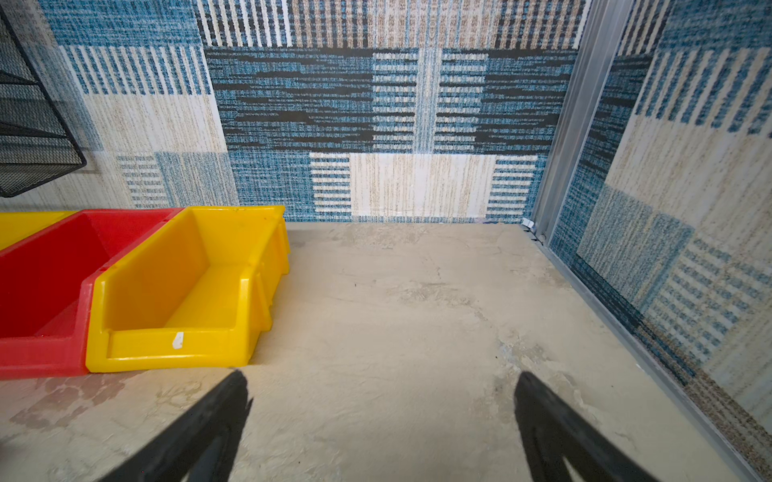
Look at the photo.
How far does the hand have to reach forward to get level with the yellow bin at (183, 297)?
18.3 cm
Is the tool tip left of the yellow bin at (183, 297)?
No
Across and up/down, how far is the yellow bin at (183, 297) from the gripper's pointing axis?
Left: 22.7 cm / down: 10.5 cm
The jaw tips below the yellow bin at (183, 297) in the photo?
Yes
